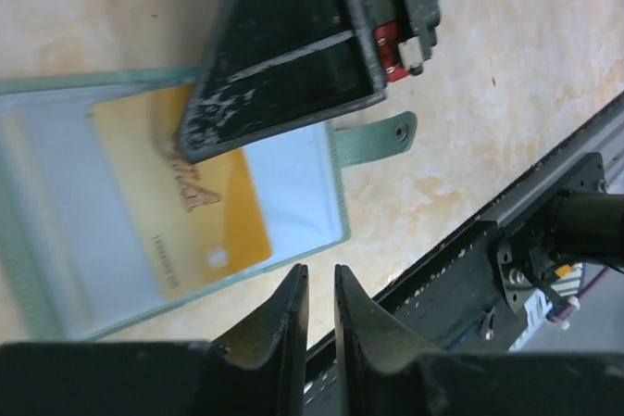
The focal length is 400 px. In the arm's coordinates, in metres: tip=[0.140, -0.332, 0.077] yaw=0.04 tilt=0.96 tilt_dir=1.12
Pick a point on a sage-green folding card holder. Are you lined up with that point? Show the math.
Sage-green folding card holder: pixel (44, 192)
Going straight down, the gripper lands at: (246, 252)
Gap right in the image ≈ -0.086 m
Gap up in the image ≈ 0.030 m
Image right, in the arm's axes = (cos(yaw), sin(yaw)) = (cos(0.04), sin(0.04)) = (0.999, 0.040)
Image up, in the arm's axes = (-sin(yaw), cos(yaw)) = (-0.040, 0.999)
Move = gap right * image right + gap up * image up = -0.086 * (0.999, 0.040) + 0.030 * (-0.040, 0.999) = (-0.087, 0.027) m
Goal = tip + move = (0.140, -0.332) + (-0.087, 0.027) = (0.053, -0.305) m
Distance to move = sqrt((-0.087)^2 + 0.027^2) = 0.091 m
Lined up (within 0.02 m)? 0.091 >= 0.02, so no
